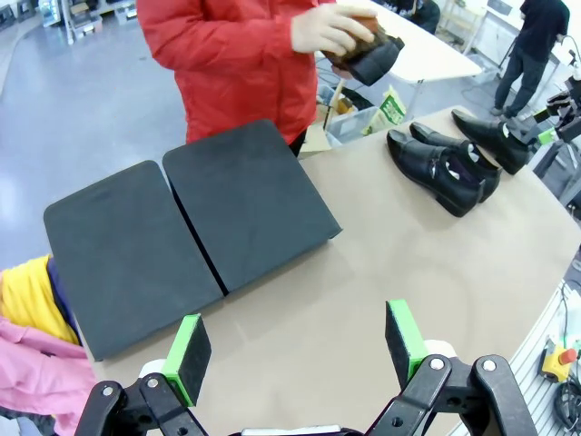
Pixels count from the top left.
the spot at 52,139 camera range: 1.88m
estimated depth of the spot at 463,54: 3.42m
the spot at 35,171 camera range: 1.71m
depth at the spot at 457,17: 3.43m
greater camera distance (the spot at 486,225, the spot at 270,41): the spot at 486,225
